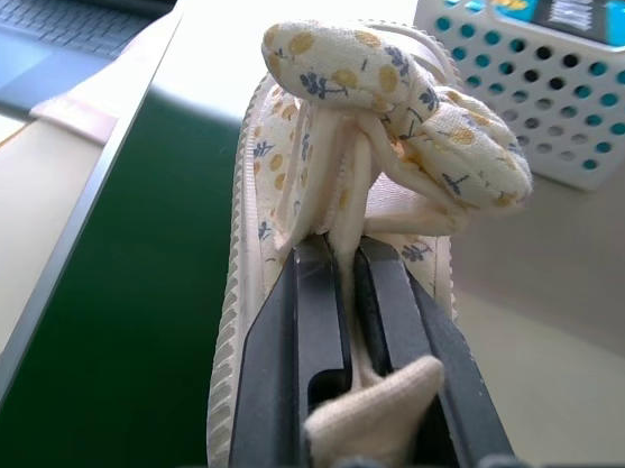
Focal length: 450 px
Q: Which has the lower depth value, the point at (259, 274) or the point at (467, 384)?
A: the point at (467, 384)
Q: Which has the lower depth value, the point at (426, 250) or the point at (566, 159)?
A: the point at (426, 250)
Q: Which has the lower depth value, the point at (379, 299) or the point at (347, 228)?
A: the point at (379, 299)
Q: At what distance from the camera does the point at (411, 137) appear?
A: 9.1 centimetres
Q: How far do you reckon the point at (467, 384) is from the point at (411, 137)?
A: 5.0 centimetres
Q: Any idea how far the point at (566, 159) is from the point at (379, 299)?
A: 28.3 centimetres
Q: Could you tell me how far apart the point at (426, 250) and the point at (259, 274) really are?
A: 4.0 centimetres
